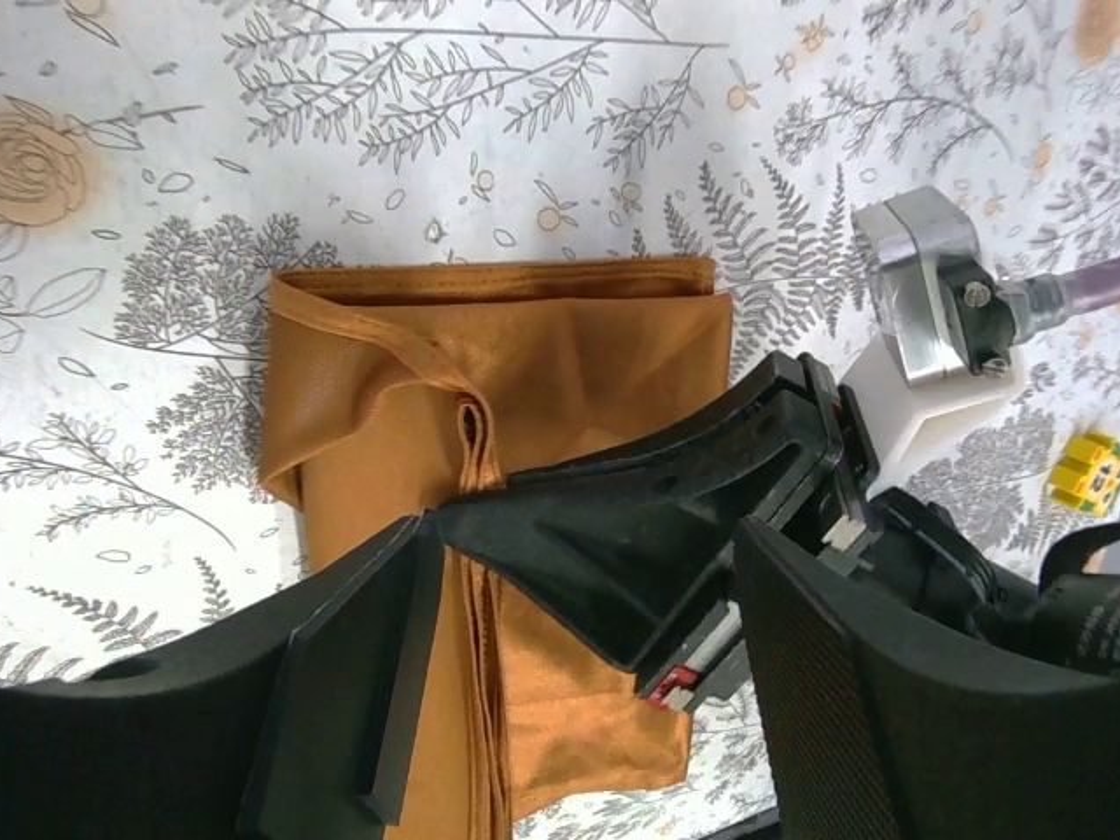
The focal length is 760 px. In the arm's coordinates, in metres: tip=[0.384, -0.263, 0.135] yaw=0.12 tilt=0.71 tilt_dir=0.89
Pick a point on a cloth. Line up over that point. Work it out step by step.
Cloth: at (462, 375)
Spot straight below the gripper: (417, 381)
Error right in the image ~ 0.015 m
Error up in the image ~ -0.002 m
Image right, in the arm's axes = (cos(yaw), sin(yaw)) = (cos(0.12), sin(0.12)) = (0.993, 0.120)
Image up, in the arm's axes = (-sin(yaw), cos(yaw)) = (-0.120, 0.993)
Move = error right * image right + error up * image up = 0.015 * (0.993, 0.120) + (-0.002) * (-0.120, 0.993) = (0.015, 0.000) m
Goal = tip + move = (0.384, -0.263) + (0.015, 0.000) = (0.399, -0.263) m
Distance to move = sqrt(0.015**2 + 0.000**2) = 0.015 m
Lined up already (within 0.02 m)? 0.015 < 0.02, so yes
